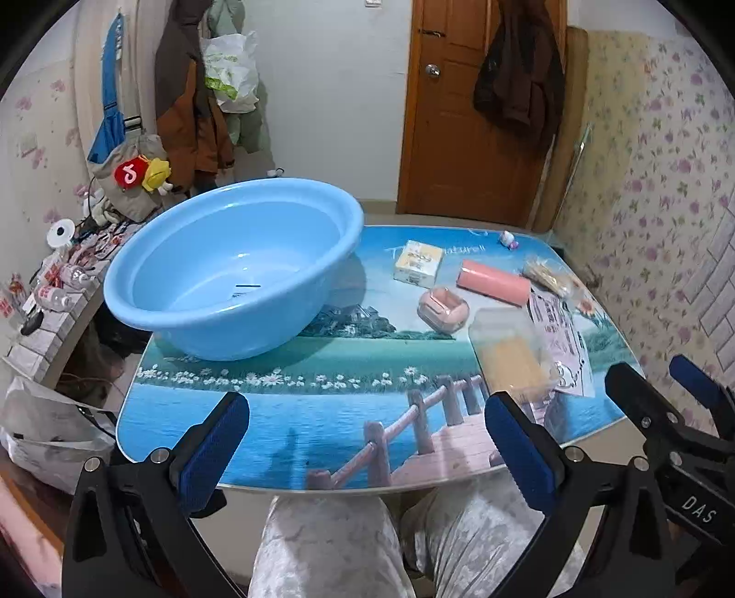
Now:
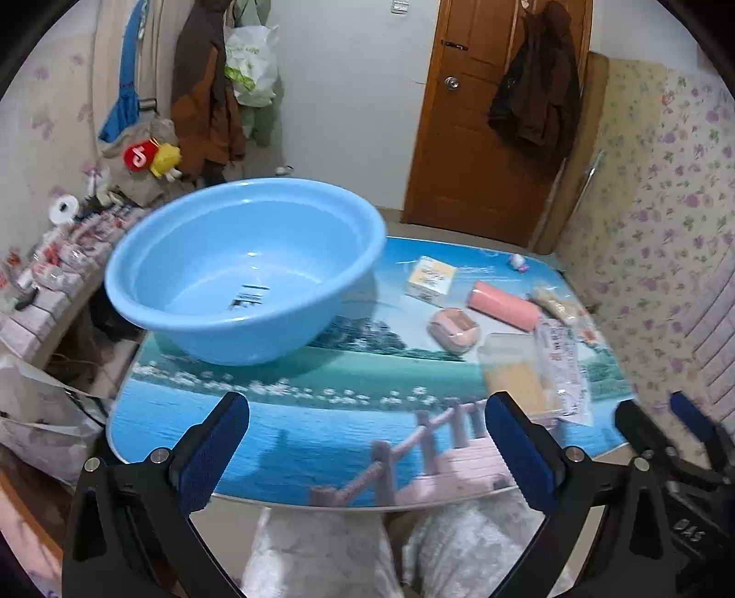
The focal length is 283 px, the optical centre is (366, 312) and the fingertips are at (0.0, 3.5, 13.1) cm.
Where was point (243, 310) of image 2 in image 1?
[232, 302]
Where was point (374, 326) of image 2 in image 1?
[363, 312]
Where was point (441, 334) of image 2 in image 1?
[430, 314]
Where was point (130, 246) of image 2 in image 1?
[125, 256]
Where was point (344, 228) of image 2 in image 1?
[324, 218]
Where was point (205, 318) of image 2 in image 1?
[196, 312]
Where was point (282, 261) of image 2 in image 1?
[271, 259]
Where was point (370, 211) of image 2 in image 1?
[348, 199]
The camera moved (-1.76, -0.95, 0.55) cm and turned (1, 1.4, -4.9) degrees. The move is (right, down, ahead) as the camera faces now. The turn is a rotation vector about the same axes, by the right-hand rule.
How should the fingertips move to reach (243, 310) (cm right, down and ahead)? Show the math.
Same point in image 1: (232, 302)
Lens distortion: too large to triangulate
Estimated depth ~ 14.3 cm
Right of the camera ~ -6.6 cm
Down from the camera ~ -0.1 cm
Offset = (right, down, depth) - fingertips = (-6.6, -0.1, 14.3) - (0.0, 3.5, 13.1) = (-6.6, -3.6, 1.2) cm
If I closed now, would that point be between the fingertips? no
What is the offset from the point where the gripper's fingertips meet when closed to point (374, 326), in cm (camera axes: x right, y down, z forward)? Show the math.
Same point in image 1: (363, 312)
Lens distortion: small
With the camera's turn undone = (363, 312) rotated by (-1, -1.4, 4.9) degrees = (356, 316)
Disparity in x = 356 - 374 = -18 px
Pixels from centre = 356 - 366 = -10 px
Depth = (focal length * move right - pixels from centre * move ahead) / disparity = (283 * (-1.76) - (-10) * 0.55) / (-18) = (-498.08 - (-5.5)) / (-18) = -492.58 / (-18) = 27.4 cm
Right of the camera = (x - centre x) * depth / focal length = (374 - 366) * 27.4 / 283 = 0.8 cm
Down from the camera = (y - centre y) * depth / focal length = (326 - 312) * 27.4 / 283 = 1.4 cm
Offset = (right, down, depth) - fingertips = (0.8, 1.4, 27.4) - (0.0, 3.5, 13.1) = (0.8, -2.1, 14.3) cm
If I closed now, would that point be between the fingertips? no
